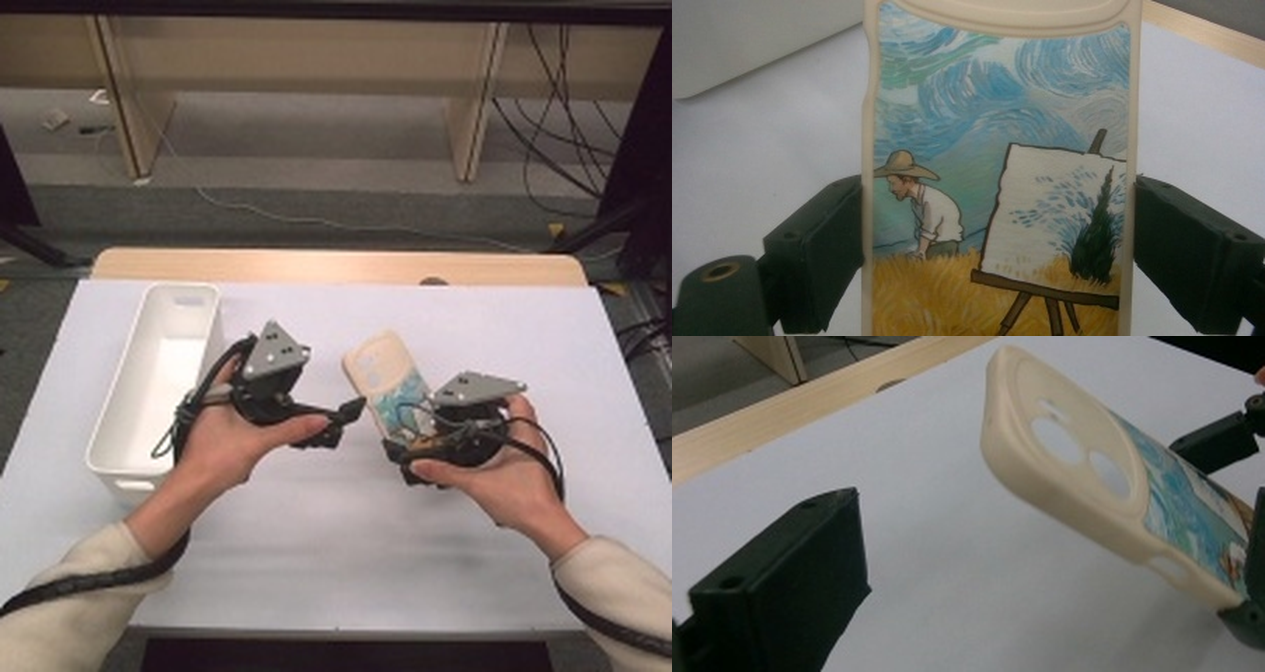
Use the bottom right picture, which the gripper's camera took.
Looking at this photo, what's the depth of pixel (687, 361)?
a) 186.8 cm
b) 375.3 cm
a
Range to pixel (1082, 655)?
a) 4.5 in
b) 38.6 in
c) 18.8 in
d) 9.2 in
d
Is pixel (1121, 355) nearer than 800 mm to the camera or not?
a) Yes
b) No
a
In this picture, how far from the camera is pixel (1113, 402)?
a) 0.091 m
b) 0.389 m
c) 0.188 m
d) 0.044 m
b
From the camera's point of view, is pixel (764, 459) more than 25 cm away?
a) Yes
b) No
a
